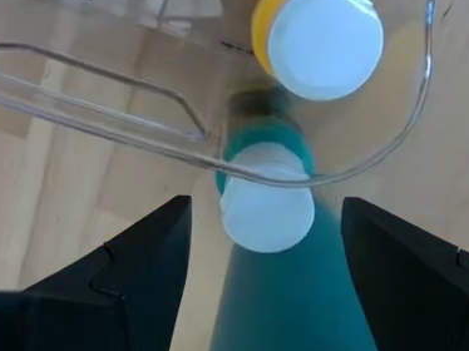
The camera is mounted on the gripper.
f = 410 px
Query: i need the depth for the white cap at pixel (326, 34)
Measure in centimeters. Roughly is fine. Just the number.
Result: 9
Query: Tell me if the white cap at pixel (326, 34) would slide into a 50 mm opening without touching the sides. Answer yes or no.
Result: Yes
